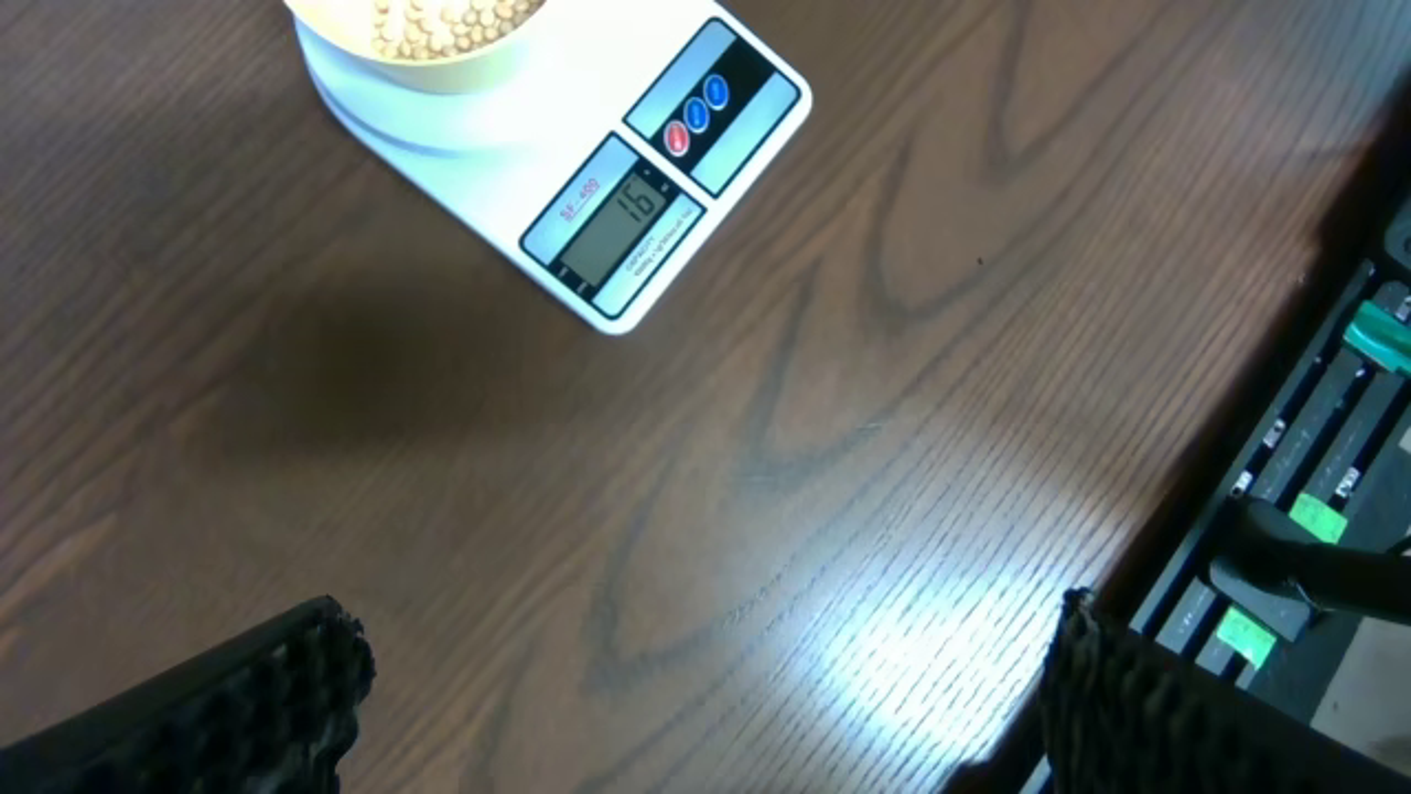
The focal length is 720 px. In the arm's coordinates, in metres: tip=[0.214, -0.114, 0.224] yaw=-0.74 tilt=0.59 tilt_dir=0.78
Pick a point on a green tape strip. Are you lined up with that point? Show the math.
Green tape strip: pixel (1242, 631)
Where the gripper would land: (691, 539)
Error right in the picture ≈ 0.250 m
Error up in the picture ≈ -0.041 m
Picture right, in the arm's axes = (cos(yaw), sin(yaw)) = (cos(-0.74), sin(-0.74)) = (0.738, -0.674)
Picture up, in the arm's axes = (-sin(yaw), cos(yaw)) = (0.674, 0.738)
Move = error right × picture right + error up × picture up = 0.250 × (0.738, -0.674) + (-0.041) × (0.674, 0.738) = (0.157, -0.199) m
New position = tip + move = (0.214, -0.114) + (0.157, -0.199) = (0.371, -0.313) m
Distance to move = √(0.157² + (-0.199)²) = 0.253 m
Lined up (within 0.02 m)? 0.253 ≥ 0.02, so no
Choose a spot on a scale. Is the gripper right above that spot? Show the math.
Scale: pixel (596, 157)
Where the gripper would land: (691, 539)
Error right in the picture ≈ -0.045 m
Error up in the picture ≈ 0.169 m
Picture right, in the arm's axes = (cos(yaw), sin(yaw)) = (cos(-0.74), sin(-0.74)) = (0.738, -0.674)
Picture up, in the arm's axes = (-sin(yaw), cos(yaw)) = (0.674, 0.738)
Move = error right × picture right + error up × picture up = -0.045 × (0.738, -0.674) + 0.169 × (0.674, 0.738) = (0.081, 0.155) m
New position = tip + move = (0.214, -0.114) + (0.081, 0.155) = (0.295, 0.041) m
Distance to move = √(0.081² + 0.155²) = 0.175 m
Lined up (within 0.02 m)? 0.175 ≥ 0.02, so no
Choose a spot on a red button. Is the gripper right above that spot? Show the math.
Red button: pixel (677, 135)
Where the gripper would land: (691, 539)
Error right in the picture ≈ -0.009 m
Error up in the picture ≈ 0.182 m
Picture right, in the arm's axes = (cos(yaw), sin(yaw)) = (cos(-0.74), sin(-0.74)) = (0.738, -0.674)
Picture up, in the arm's axes = (-sin(yaw), cos(yaw)) = (0.674, 0.738)
Move = error right × picture right + error up × picture up = -0.009 × (0.738, -0.674) + 0.182 × (0.674, 0.738) = (0.116, 0.140) m
New position = tip + move = (0.214, -0.114) + (0.116, 0.140) = (0.330, 0.026) m
Distance to move = √(0.116² + 0.140²) = 0.182 m
Lined up (within 0.02 m)? 0.182 ≥ 0.02, so no
